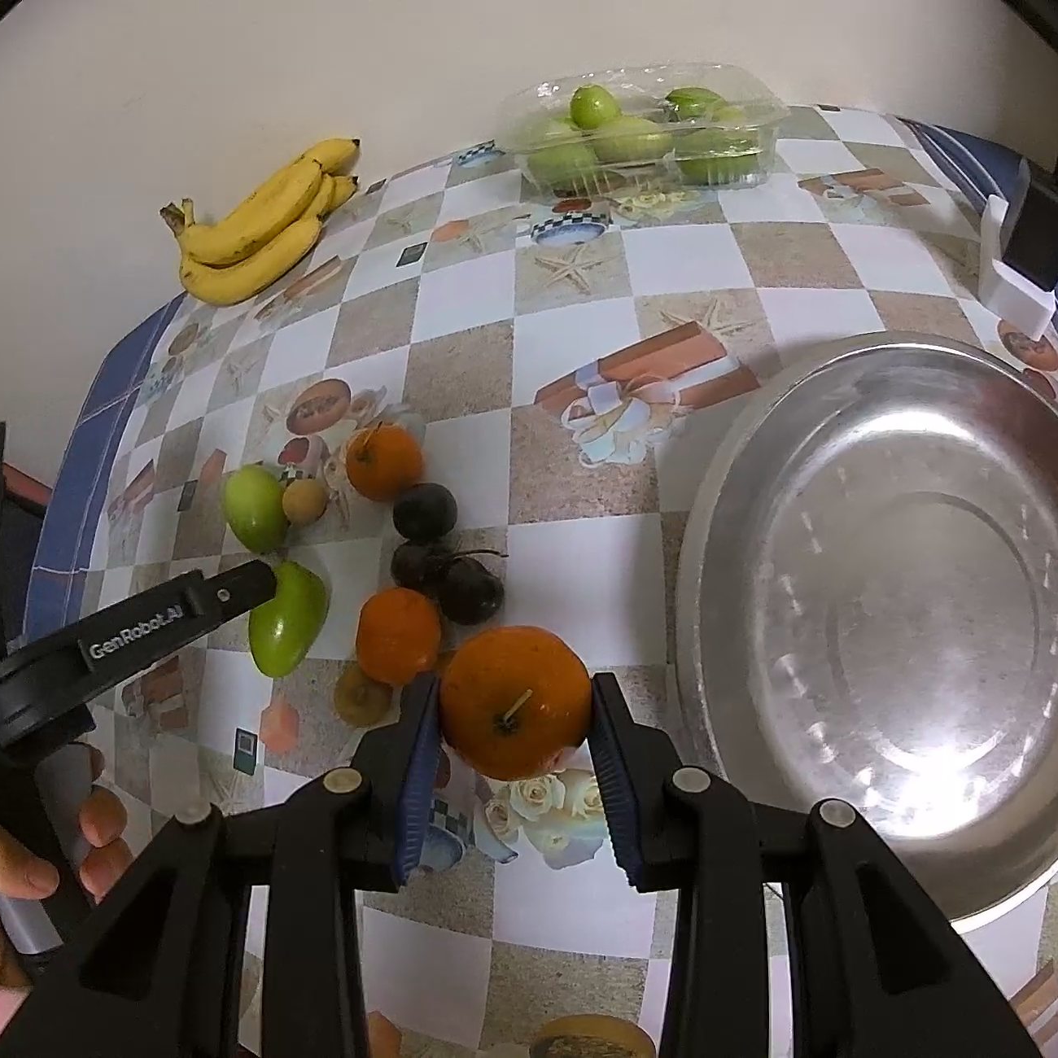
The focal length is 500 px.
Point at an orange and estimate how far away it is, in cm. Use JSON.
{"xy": [513, 688], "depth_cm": 10.4}
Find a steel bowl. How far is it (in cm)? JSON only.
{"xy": [911, 608], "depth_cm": 14.8}
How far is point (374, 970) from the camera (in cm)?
17.5
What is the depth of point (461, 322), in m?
0.265
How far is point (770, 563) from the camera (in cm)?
17.1
